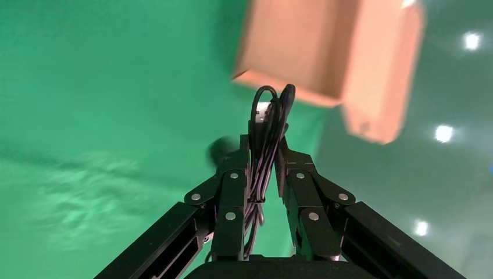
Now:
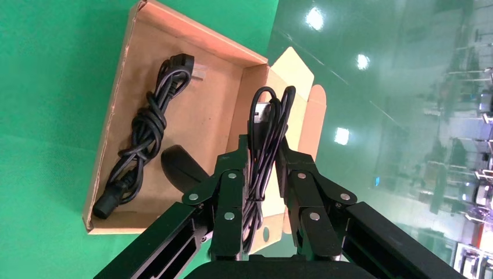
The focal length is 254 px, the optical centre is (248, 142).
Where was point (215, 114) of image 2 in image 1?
[322, 25]
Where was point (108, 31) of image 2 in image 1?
out of view
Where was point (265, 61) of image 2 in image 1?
out of view
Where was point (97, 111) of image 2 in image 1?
[243, 12]
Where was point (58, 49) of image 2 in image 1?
out of view
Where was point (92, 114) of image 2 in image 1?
[240, 14]
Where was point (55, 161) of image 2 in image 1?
[219, 43]
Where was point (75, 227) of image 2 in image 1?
[228, 92]
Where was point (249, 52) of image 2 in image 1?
out of view
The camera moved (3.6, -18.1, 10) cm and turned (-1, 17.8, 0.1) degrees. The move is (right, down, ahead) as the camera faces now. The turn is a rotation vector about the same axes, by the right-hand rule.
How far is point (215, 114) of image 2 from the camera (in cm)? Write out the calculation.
Match in image 1: (322, 25)
Lens distortion: small
With the camera's turn undone = (322, 25) rotated by (1, -17.8, -0.1) degrees = (241, 24)
Parallax in y = 24 - 114 = -90 px
Pixels from centre = 24 - 142 = -118 px
Depth = (focal length * move down - pixels from centre * move ahead) / parallax = (254 * (-18.1) - (-118) * 10) / (-90) = (-4597.4 - (-1180)) / (-90) = -3417.4 / (-90) = 38.0 cm
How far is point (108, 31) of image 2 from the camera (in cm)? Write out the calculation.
Match in image 1: out of view, so can't triangulate
Depth by eye ~ 28.1 cm
